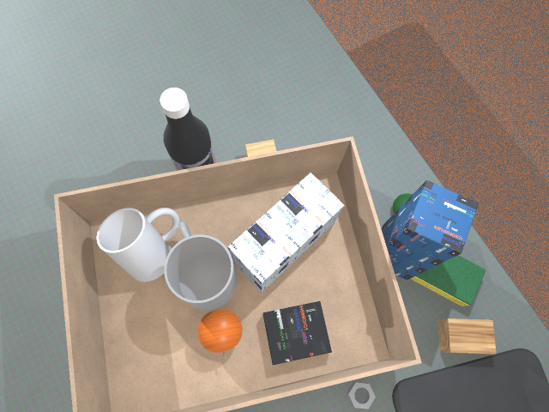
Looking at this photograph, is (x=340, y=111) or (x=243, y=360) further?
(x=340, y=111)

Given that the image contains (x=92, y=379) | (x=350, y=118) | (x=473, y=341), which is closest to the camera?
(x=92, y=379)

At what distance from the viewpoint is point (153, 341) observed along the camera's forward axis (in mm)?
649

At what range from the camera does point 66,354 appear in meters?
0.643

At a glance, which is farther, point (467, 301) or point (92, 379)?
point (467, 301)

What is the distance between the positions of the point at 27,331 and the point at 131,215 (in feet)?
0.749

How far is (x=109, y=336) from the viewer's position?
0.649 m

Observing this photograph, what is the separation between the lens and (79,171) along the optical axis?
0.726 metres

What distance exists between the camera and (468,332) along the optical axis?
2.069 ft

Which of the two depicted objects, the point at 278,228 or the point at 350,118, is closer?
the point at 278,228

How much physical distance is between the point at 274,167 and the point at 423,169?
0.258m

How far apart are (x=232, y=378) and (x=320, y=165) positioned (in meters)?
0.330

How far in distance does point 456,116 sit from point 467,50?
0.258m

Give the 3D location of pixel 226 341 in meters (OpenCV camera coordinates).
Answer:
(-0.062, 0.177, 0.599)

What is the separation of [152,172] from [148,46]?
0.779 feet

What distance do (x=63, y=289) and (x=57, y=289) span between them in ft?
0.441

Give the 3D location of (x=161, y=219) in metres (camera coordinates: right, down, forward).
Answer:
(-0.173, 0.020, 0.703)

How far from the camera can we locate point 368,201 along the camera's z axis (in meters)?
0.600

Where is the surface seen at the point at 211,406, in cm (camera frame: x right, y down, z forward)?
(-7.7, 24.6, 56.3)

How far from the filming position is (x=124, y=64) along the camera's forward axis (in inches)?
31.00

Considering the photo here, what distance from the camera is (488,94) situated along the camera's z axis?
1.491 meters

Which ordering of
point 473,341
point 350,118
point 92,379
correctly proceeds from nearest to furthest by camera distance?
point 92,379, point 473,341, point 350,118

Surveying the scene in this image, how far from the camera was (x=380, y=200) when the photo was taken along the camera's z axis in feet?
2.383
